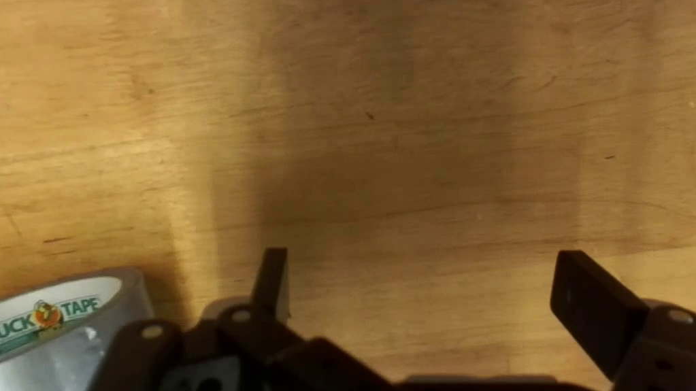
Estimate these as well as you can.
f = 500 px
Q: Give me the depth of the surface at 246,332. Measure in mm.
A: 108 millimetres.
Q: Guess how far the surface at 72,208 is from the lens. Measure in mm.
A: 209 millimetres.
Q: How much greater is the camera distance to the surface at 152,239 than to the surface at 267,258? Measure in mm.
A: 68 millimetres.
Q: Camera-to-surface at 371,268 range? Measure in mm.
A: 224 millimetres.
